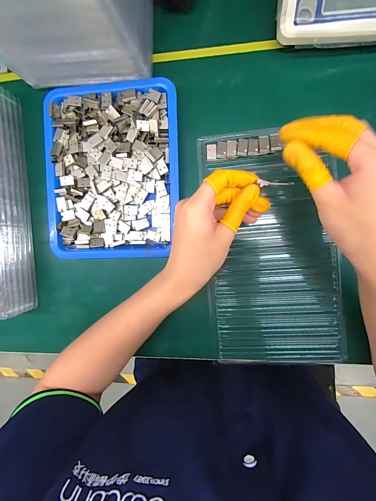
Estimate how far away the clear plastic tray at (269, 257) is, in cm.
31.8
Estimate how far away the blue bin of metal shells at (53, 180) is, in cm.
32.9
